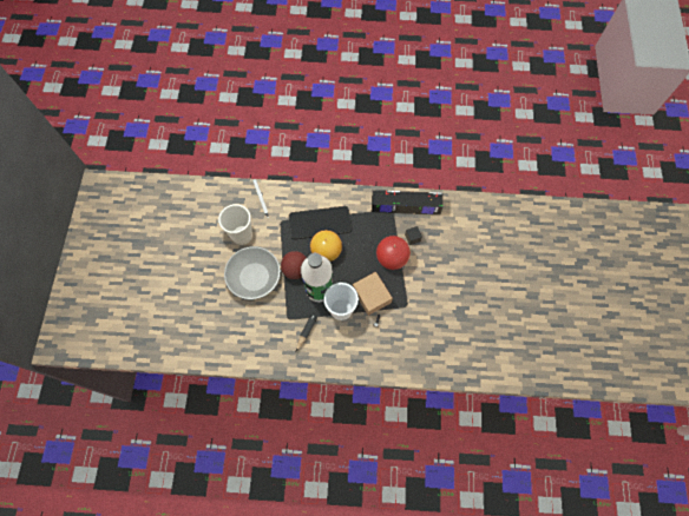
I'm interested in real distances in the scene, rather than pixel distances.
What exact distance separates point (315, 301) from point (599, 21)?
6.580ft

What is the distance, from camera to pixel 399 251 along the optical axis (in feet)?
4.237

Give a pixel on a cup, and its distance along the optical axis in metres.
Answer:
[236,222], 1.371 metres

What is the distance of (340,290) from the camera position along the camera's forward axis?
1277 mm

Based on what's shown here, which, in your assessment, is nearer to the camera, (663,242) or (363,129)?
(663,242)

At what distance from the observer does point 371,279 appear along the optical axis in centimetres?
130.3

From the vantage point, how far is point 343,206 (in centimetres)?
140.5

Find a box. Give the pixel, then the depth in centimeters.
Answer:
[407,202], 136.8 centimeters

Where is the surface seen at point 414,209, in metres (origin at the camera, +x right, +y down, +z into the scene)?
(0.174, -0.122, 1.378)

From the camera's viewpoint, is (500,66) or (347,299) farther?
(500,66)

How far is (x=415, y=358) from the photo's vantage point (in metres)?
1.276

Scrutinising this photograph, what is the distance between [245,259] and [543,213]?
75.6 centimetres

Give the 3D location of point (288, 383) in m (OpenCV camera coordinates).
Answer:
(-0.188, 0.422, 1.877)

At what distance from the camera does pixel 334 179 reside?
7.074ft

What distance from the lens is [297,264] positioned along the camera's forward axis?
50.78 inches

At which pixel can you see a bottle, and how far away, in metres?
[316, 276], 1.182 metres

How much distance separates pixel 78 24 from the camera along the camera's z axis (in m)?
2.439

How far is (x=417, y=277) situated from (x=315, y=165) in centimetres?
97.2

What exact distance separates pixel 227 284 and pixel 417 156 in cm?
115.0

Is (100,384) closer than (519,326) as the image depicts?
No
